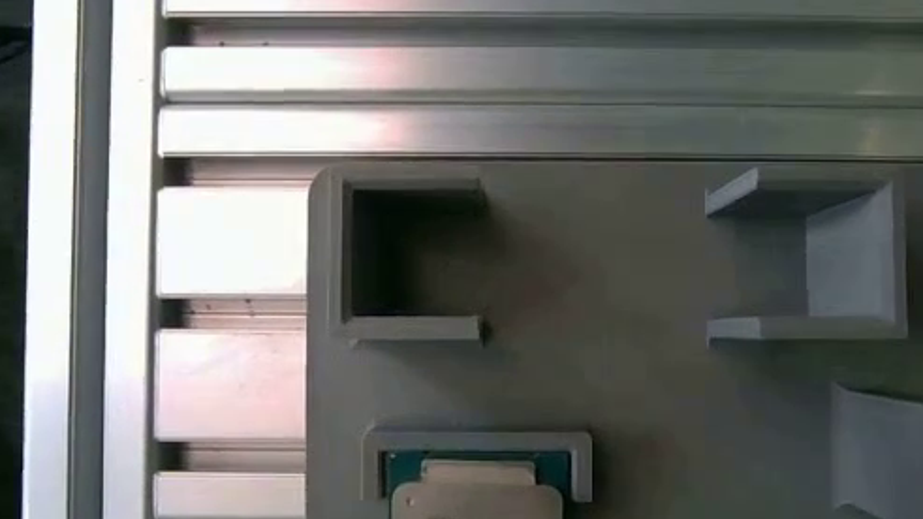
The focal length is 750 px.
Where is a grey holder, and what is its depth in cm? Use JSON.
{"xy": [846, 269], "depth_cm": 18.0}
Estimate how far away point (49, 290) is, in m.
0.208
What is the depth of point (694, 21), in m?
0.211
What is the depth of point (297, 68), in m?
0.211
